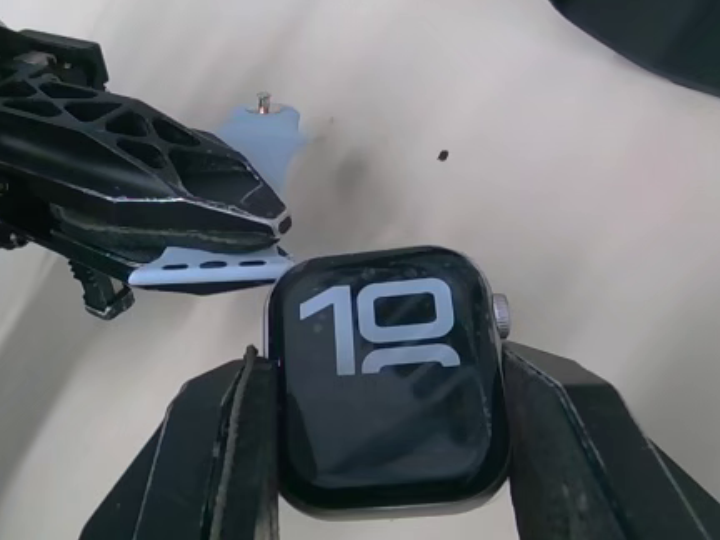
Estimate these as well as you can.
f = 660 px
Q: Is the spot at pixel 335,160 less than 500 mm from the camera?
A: Yes.
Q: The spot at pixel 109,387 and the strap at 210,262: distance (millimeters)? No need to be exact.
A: Around 133 mm.
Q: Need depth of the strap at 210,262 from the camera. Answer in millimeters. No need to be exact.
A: Around 123 mm.
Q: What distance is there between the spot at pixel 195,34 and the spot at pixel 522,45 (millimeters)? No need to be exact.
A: Around 153 mm.
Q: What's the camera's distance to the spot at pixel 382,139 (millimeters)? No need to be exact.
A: Around 195 mm.
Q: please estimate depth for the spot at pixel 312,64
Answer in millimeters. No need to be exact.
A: Around 225 mm.
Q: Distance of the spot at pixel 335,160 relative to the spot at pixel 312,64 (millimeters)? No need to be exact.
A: Around 43 mm.
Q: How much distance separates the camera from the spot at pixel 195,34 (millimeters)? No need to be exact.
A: Around 275 mm.
